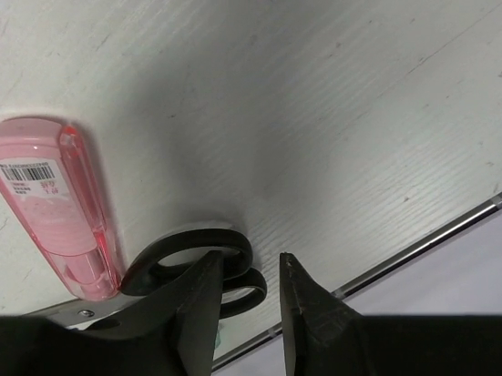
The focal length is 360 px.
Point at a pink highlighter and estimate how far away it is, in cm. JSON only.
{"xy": [35, 159], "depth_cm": 9.9}
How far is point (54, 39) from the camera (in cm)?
9.1
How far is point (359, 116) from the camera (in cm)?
12.5
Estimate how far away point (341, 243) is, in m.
0.176
